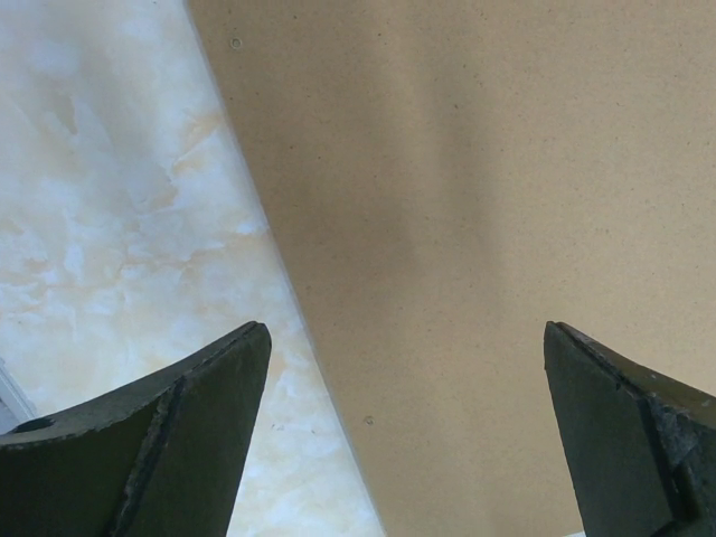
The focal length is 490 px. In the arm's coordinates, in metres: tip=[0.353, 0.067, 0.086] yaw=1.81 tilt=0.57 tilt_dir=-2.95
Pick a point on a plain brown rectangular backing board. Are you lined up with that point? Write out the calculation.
Plain brown rectangular backing board: at (583, 162)
Where the gripper would land: (399, 266)
Offset right in the picture ≈ 0.077 m
Offset up in the picture ≈ 0.045 m
Picture right, in the arm's axes = (cos(yaw), sin(yaw)) = (cos(1.81), sin(1.81)) = (-0.237, 0.972)
Picture up, in the arm's axes = (-sin(yaw), cos(yaw)) = (-0.972, -0.237)
Move = offset right * picture right + offset up * picture up = 0.077 * (-0.237, 0.972) + 0.045 * (-0.972, -0.237) = (-0.062, 0.064) m
Target = tip + move = (0.353, 0.067) + (-0.062, 0.064) = (0.291, 0.131) m
Distance to move = sqrt((-0.062)^2 + 0.064^2) = 0.089 m
Lined up (within 0.02 m)? 0.089 >= 0.02, so no
